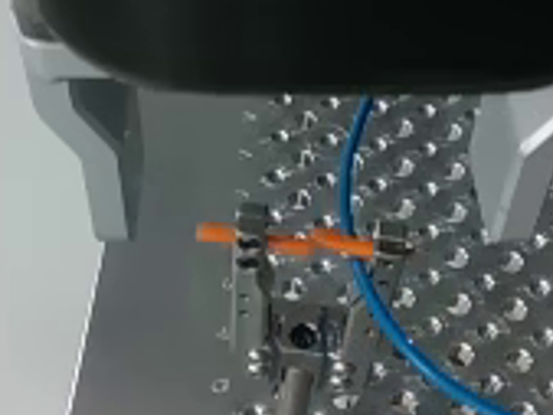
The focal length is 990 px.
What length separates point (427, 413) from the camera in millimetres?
342

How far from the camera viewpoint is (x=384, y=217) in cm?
38.4

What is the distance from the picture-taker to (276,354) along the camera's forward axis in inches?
8.88

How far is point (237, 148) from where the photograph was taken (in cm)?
40.0

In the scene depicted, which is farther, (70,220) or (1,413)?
(70,220)

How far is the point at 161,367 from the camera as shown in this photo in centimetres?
34.7

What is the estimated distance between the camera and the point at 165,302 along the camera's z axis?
1.184 feet

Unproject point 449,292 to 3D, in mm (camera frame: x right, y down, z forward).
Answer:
(63, 31, 368)

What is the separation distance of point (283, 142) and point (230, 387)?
108 millimetres

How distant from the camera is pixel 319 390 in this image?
0.35 metres

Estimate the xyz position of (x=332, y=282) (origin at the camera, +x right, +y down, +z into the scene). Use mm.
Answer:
(20, 28, 368)

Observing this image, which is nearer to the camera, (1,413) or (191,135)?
(1,413)

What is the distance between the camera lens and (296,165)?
400 mm

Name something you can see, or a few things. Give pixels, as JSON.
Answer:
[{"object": "cable", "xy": [387, 325]}]

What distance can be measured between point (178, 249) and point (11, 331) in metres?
0.07

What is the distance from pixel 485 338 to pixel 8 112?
217 millimetres

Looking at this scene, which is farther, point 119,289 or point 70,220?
point 70,220

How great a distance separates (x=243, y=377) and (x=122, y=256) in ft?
0.22
